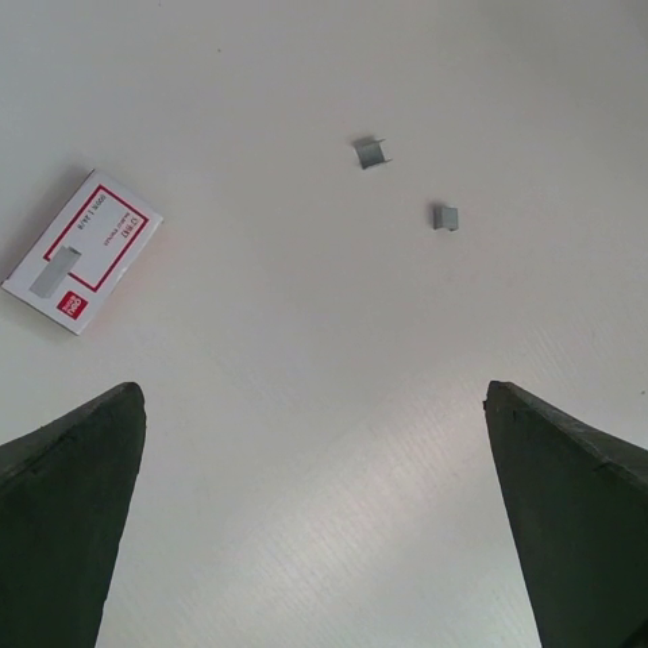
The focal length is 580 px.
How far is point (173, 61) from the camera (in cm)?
29.7
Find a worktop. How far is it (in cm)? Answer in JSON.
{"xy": [583, 122], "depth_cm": 41.5}
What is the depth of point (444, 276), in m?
0.36
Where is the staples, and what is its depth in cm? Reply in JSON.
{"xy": [366, 151], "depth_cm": 33.9}
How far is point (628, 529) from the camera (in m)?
0.08
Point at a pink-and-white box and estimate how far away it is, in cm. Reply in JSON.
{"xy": [83, 249], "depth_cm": 26.3}
